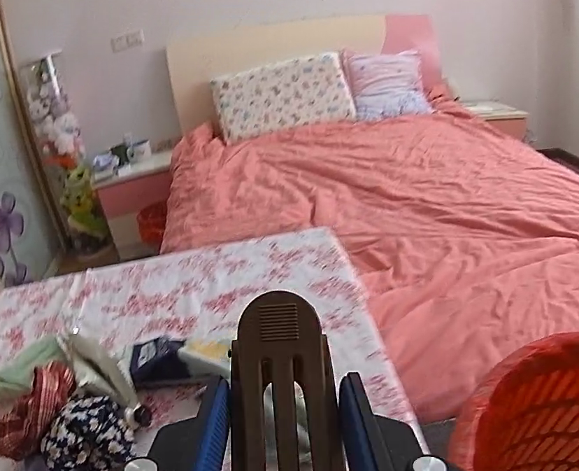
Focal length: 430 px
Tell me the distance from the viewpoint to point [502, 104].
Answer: Around 245.2 cm.
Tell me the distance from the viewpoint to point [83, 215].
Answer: Around 219.3 cm.
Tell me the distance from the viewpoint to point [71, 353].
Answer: Around 31.6 cm.
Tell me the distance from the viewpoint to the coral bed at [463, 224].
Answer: Around 108.4 cm.
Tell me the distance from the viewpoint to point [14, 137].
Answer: Around 193.8 cm.
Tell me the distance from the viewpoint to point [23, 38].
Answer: Around 189.1 cm.
